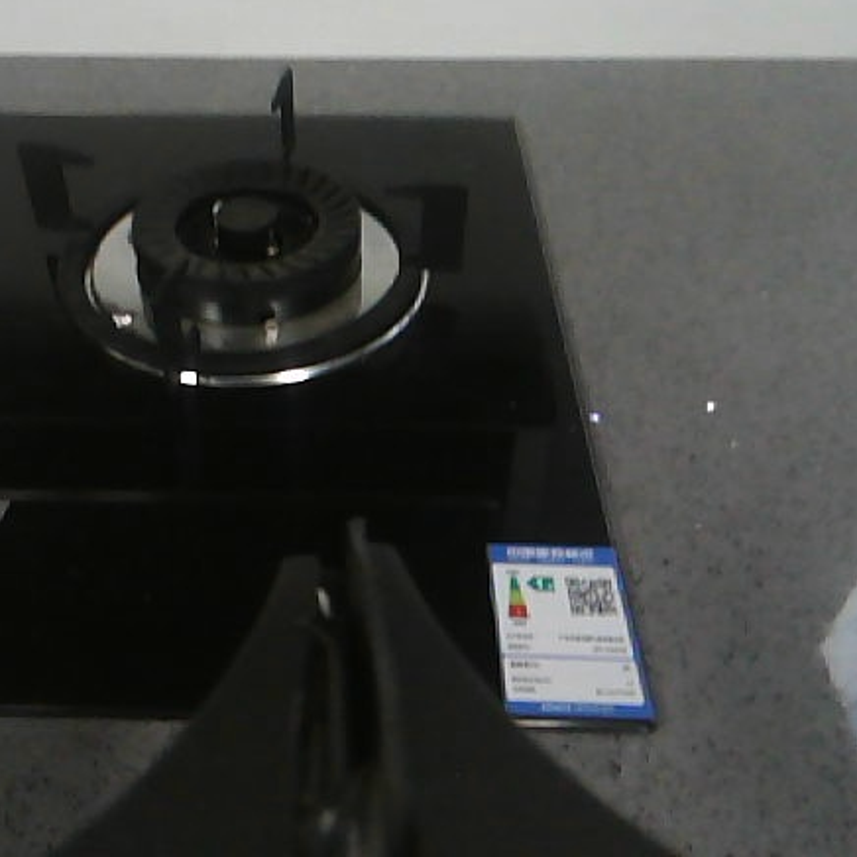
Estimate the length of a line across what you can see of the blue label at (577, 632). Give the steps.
Actual span ~ 4.7 cm
Edges: (498, 642), (634, 626)
Span in the image = sqrt((634 - 498)**2 + (642 - 626)**2) = 137 px
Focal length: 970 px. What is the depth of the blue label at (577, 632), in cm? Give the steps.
Distance = focal length * actual span / span in the image = 970 * 4.7 / 137 = 33.3 cm
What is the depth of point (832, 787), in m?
0.296
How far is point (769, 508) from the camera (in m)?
0.376
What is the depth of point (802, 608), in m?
0.343
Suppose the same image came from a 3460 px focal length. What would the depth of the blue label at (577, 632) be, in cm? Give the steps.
Distance = focal length * actual span / span in the image = 3460 * 4.7 / 137 = 118.7 cm
